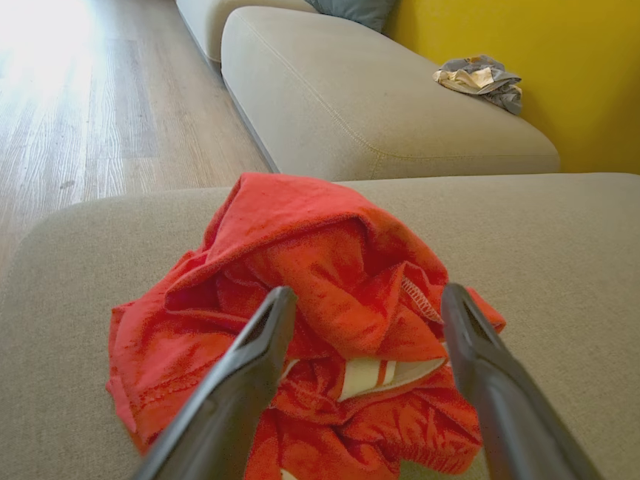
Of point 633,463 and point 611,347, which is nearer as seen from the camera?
point 633,463

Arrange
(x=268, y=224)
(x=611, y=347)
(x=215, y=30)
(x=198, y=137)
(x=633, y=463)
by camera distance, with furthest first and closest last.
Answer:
(x=215, y=30) > (x=198, y=137) > (x=611, y=347) > (x=633, y=463) > (x=268, y=224)

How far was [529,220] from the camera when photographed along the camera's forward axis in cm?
43.2

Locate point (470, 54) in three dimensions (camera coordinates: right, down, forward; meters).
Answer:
(0.439, -0.546, 1.030)

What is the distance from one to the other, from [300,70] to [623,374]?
0.800 m

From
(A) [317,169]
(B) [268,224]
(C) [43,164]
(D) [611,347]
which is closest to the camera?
(B) [268,224]

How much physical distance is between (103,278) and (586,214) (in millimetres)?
559

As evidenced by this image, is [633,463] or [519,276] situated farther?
[519,276]

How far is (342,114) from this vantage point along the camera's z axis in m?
0.676

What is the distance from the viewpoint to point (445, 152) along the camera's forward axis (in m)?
0.623

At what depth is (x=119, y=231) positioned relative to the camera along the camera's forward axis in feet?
1.130

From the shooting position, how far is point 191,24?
1796 mm

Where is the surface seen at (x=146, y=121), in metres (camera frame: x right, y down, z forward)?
(-0.561, -0.386, 1.268)

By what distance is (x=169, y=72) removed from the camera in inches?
64.31

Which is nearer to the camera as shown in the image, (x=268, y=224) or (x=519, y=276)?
(x=268, y=224)

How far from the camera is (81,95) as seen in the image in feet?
4.413

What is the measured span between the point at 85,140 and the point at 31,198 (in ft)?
0.951

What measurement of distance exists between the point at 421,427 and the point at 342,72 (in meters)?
0.794

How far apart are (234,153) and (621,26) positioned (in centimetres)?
104.6

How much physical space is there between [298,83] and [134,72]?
43.41 inches

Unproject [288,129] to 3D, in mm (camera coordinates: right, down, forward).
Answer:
(-68, -249, 844)

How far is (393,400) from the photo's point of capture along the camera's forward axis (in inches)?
6.51

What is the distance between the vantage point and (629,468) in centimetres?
21.0
